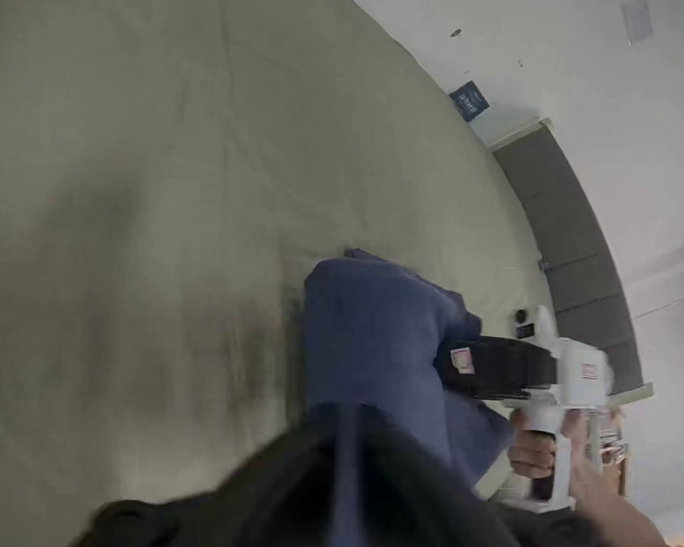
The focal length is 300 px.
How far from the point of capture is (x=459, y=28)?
0.753 m

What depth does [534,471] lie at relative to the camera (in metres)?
0.197

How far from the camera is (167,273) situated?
4.74 inches

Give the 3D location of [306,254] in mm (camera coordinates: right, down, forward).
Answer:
(-22, -12, 186)

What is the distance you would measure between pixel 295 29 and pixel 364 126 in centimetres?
16.2

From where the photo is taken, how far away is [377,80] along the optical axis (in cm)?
41.5

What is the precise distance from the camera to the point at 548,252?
0.925 metres

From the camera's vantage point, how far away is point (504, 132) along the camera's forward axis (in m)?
1.176

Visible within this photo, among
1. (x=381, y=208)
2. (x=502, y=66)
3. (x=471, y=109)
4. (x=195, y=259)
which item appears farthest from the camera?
(x=471, y=109)

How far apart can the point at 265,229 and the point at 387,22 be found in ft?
3.271

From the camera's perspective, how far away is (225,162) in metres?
0.161

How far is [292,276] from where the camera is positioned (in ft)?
0.566

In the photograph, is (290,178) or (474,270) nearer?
(290,178)

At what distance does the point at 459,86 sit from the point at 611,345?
1102 millimetres

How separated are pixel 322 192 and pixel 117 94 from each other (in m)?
0.154

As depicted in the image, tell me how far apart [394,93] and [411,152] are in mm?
149

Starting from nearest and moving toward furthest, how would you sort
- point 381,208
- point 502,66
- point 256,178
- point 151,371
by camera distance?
point 151,371, point 256,178, point 381,208, point 502,66

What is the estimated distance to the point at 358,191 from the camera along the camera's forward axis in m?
0.251

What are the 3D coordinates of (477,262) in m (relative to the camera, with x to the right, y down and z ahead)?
(0.208, -0.018, 0.434)

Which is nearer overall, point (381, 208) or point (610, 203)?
point (381, 208)

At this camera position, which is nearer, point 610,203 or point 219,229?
point 219,229

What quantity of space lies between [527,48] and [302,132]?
3.846 ft

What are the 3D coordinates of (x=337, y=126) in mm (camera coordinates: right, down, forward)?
(-5, -141, 267)
